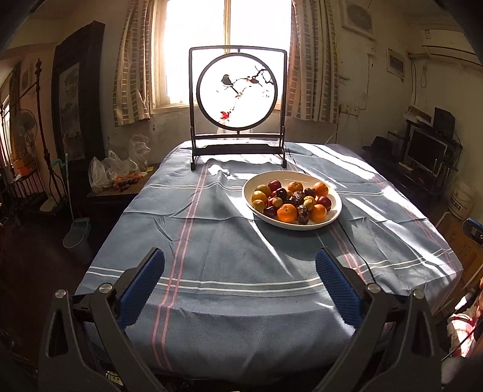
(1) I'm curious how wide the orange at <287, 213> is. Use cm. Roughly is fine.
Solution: 4 centimeters
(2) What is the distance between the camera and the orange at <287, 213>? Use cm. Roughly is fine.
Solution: 38 centimeters
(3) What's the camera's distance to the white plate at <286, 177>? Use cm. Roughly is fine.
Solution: 55 centimeters
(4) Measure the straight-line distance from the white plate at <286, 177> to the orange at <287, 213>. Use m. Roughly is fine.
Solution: 0.20 meters
